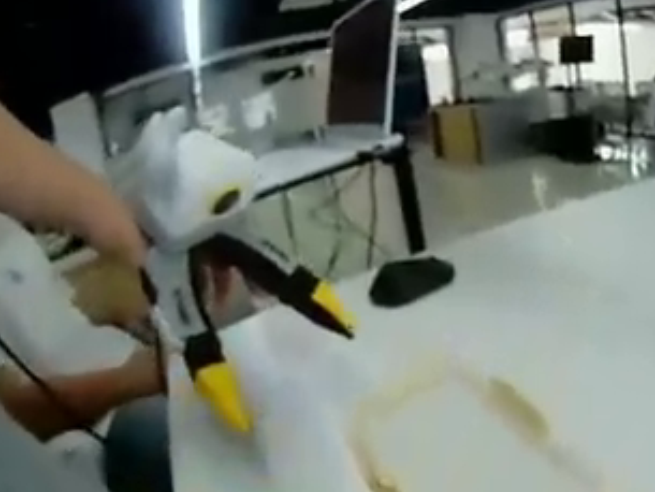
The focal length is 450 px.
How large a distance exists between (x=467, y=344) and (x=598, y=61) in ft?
17.678

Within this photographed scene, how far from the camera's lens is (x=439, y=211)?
3.429 m

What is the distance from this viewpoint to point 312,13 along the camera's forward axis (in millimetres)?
4987

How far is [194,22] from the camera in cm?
462.8

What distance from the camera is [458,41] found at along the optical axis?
16.588ft

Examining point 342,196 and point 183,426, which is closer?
point 183,426

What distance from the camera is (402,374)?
362 millimetres

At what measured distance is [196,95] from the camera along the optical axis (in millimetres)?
5405

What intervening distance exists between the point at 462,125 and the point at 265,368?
474.8cm

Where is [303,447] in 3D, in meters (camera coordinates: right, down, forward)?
(-0.023, 0.144, 0.310)

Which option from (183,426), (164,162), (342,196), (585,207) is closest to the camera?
(164,162)

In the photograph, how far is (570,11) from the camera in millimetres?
4345

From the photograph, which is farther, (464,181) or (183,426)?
(464,181)

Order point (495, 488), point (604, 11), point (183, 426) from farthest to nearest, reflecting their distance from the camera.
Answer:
point (604, 11), point (183, 426), point (495, 488)

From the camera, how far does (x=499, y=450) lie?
251 millimetres

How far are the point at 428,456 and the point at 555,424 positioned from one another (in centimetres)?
8.8

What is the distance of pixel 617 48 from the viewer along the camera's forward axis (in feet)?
13.478

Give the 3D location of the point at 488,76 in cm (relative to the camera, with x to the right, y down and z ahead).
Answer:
(173.7, -202.6, 480.9)

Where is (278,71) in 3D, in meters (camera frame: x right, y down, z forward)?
(-0.698, -2.102, 5.280)

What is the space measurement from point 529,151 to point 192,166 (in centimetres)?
505.9

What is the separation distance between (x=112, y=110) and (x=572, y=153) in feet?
18.831

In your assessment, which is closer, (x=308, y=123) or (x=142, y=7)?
(x=142, y=7)

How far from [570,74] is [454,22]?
1592mm
